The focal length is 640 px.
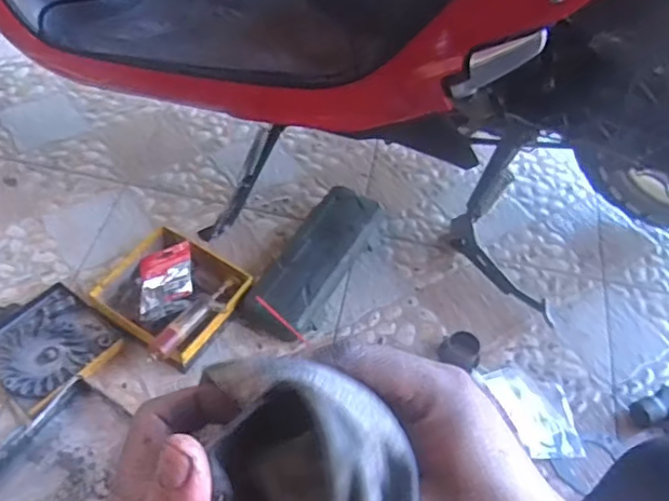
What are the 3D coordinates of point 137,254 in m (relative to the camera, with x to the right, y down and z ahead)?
(-0.293, 0.006, 0.940)

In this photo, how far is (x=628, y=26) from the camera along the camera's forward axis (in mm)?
757

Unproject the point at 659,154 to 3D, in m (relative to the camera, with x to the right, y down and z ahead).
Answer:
(0.456, -0.134, 0.914)

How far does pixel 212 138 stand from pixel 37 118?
32.0 centimetres

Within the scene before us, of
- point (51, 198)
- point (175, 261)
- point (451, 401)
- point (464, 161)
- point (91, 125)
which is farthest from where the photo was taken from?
point (91, 125)

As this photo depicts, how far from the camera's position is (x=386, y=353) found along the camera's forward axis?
0.256 metres

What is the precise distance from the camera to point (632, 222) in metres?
1.157

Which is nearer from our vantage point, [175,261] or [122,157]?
[175,261]

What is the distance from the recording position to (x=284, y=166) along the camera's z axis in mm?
1166

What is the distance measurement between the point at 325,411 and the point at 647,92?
2.577ft

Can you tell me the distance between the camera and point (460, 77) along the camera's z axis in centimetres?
72.1

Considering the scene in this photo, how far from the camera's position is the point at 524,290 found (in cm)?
102.8

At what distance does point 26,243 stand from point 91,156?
0.683 feet

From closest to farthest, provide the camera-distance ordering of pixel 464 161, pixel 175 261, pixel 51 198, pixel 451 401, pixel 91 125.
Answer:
pixel 451 401 < pixel 464 161 < pixel 175 261 < pixel 51 198 < pixel 91 125

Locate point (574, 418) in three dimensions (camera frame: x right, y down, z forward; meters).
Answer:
(0.333, 0.234, 0.891)

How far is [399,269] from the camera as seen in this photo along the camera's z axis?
40.91 inches

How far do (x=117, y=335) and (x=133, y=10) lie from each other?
1.466ft

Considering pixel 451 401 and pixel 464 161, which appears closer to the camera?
pixel 451 401

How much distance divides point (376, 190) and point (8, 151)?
0.645 m

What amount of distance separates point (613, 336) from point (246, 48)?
68.8cm

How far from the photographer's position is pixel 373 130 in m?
0.906

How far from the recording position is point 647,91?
840mm
